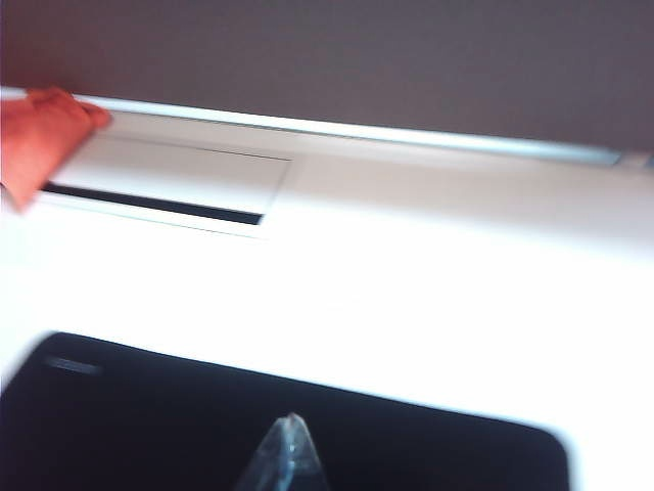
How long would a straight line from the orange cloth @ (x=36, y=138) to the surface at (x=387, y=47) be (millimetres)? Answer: Looks like 350 mm.
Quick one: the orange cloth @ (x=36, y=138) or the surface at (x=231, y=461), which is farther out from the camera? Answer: The orange cloth @ (x=36, y=138) is the farther one.
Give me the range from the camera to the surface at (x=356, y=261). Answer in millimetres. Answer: Close to 378 mm.
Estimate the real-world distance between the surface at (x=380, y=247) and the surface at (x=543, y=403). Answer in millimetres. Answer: Around 163 mm.
